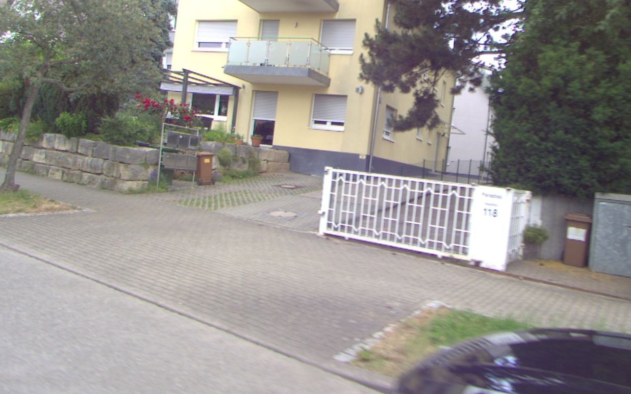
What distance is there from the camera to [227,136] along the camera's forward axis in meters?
16.9

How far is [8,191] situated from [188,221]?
12.4 ft

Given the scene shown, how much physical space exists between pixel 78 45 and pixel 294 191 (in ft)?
21.9

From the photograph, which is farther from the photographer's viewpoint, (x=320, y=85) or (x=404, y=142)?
(x=404, y=142)

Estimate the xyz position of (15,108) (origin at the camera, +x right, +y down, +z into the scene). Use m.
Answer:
(-9.50, -2.73, 16.76)

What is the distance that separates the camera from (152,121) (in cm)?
1666

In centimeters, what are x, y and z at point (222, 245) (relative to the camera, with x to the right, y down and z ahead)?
(-146, 73, 818)

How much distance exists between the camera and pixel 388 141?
20.0m

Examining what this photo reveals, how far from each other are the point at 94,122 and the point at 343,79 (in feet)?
27.9

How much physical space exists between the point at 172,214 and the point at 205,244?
9.74 feet

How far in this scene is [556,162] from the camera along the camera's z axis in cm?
843

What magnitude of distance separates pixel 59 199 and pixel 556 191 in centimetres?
1015

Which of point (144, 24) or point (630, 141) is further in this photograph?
point (144, 24)

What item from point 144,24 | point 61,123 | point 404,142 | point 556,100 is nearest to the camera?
point 556,100

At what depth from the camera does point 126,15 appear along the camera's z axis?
11059 mm

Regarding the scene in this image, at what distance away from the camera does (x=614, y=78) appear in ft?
25.2

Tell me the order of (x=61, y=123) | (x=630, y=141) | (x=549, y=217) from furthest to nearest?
(x=61, y=123) > (x=549, y=217) > (x=630, y=141)

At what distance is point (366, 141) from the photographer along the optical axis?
18134 millimetres

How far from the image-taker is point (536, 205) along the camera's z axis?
9.18 metres

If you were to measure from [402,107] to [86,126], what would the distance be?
12109mm

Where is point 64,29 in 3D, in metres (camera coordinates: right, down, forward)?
(-5.47, -3.53, 11.32)

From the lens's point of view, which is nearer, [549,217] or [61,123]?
[549,217]

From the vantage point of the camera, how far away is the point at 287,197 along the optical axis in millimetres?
13846
